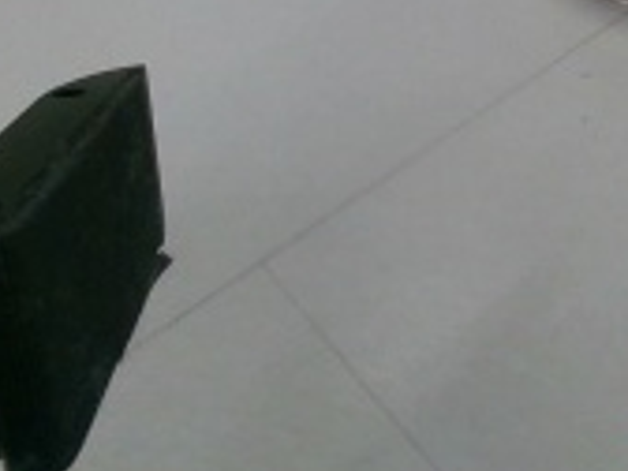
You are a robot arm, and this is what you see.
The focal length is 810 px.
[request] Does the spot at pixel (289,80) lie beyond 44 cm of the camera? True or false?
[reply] False.
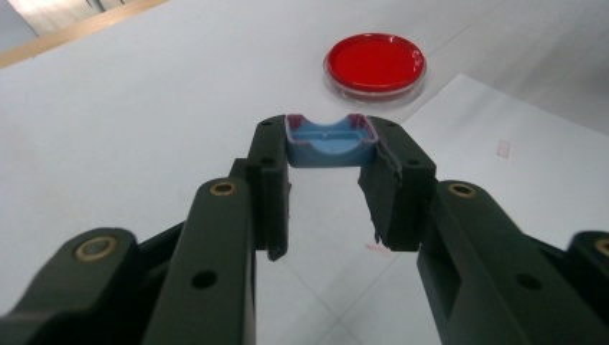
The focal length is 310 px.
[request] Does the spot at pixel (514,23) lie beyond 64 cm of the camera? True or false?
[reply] False.
